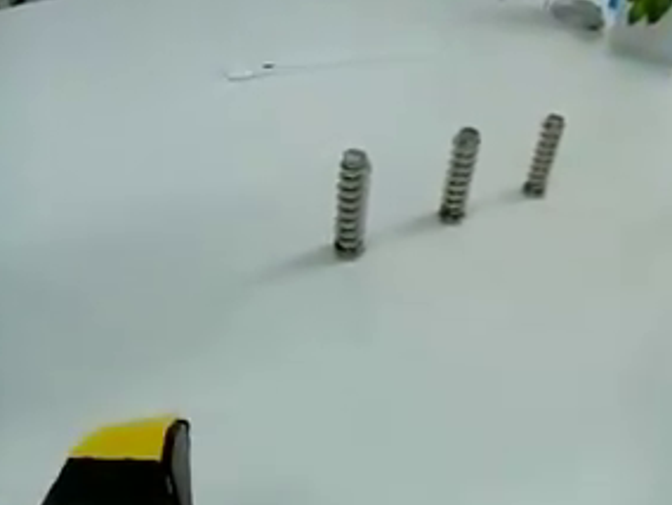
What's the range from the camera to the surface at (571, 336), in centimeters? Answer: 22.5 centimeters
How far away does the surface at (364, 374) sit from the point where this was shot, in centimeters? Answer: 21.1 centimeters
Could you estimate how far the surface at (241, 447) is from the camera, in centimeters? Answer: 18.2 centimeters
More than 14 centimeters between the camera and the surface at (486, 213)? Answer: yes
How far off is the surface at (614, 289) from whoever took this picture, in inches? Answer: 9.9 inches
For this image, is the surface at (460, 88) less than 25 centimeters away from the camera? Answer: no
